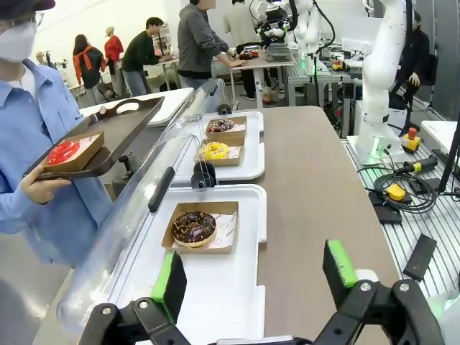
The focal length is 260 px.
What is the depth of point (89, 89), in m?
3.757
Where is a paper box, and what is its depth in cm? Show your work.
Location: (224, 211)
Endpoints: (167, 227), (237, 227)
Apparent span = 237 - 167 = 70 px
Physical span ≈ 14.6 cm
Depth = focal length × physical span / apparent span = 260 × 14.6 / 70 = 54.2 cm
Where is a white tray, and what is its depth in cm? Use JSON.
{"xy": [224, 301], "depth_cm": 39.9}
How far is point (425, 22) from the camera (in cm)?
254.2
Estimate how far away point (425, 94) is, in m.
3.133
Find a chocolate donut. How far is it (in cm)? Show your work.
Location: (194, 228)
Endpoints: (172, 228), (215, 228)
Apparent span = 215 - 172 = 43 px
Physical span ≈ 9.0 cm
Depth = focal length × physical span / apparent span = 260 × 9.0 / 43 = 54.4 cm
